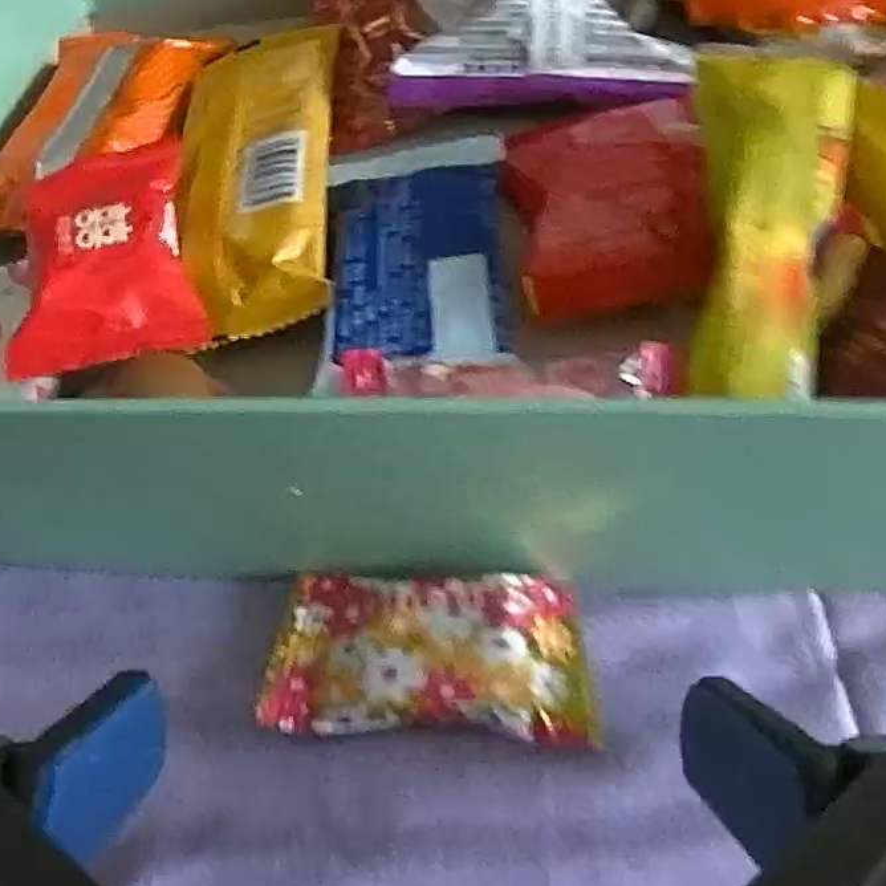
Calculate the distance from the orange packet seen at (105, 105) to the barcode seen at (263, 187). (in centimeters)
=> 7.8cm
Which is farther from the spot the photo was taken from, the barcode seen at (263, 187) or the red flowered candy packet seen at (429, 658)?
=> the barcode
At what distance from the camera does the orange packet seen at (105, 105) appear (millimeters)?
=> 280mm
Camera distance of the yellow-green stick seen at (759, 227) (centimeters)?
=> 18.5cm
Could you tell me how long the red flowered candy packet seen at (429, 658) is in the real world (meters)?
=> 0.058m
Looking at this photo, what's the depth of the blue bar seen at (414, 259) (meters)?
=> 0.226m
